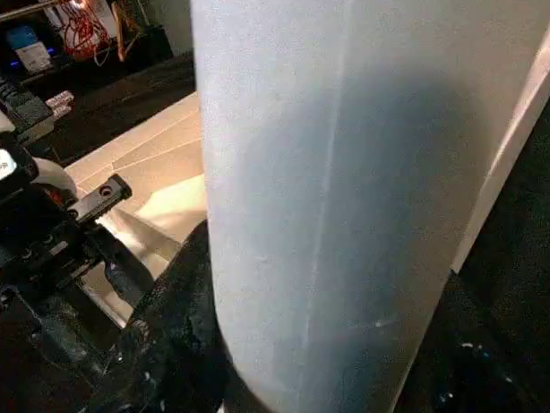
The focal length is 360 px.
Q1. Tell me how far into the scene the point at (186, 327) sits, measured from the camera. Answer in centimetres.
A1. around 6.6cm

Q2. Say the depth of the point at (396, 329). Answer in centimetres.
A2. around 6.1cm

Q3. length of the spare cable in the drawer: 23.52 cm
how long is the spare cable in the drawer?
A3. 23.52 cm

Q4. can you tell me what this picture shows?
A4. a large, smooth whitish object with a shadow on it fills the middle, with black mechanical parts on the left and some orange cables in the upper left.

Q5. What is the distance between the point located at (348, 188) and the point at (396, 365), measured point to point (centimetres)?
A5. around 4.2cm

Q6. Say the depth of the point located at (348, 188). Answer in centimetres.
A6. around 4.6cm

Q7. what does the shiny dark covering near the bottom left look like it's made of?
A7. black plastic

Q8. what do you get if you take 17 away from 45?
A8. 45 minus 17 is 28.

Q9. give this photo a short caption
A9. big pale object up close

